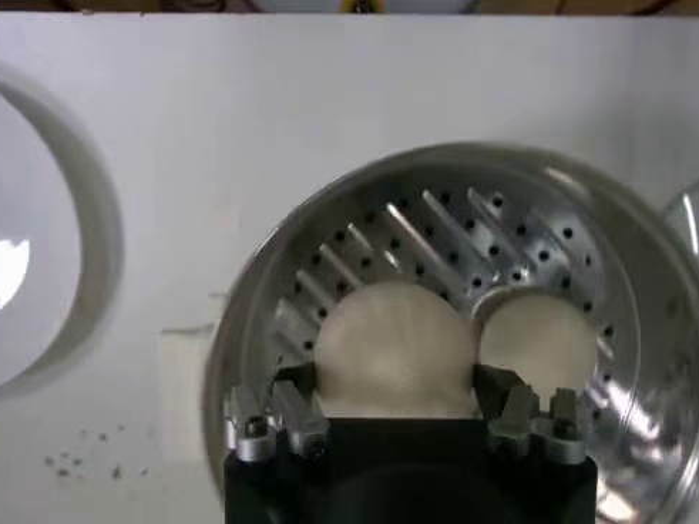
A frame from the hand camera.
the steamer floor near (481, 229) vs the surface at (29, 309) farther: The surface at (29, 309).
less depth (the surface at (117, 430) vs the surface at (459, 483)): The surface at (459, 483).
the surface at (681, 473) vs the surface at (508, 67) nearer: The surface at (681, 473).
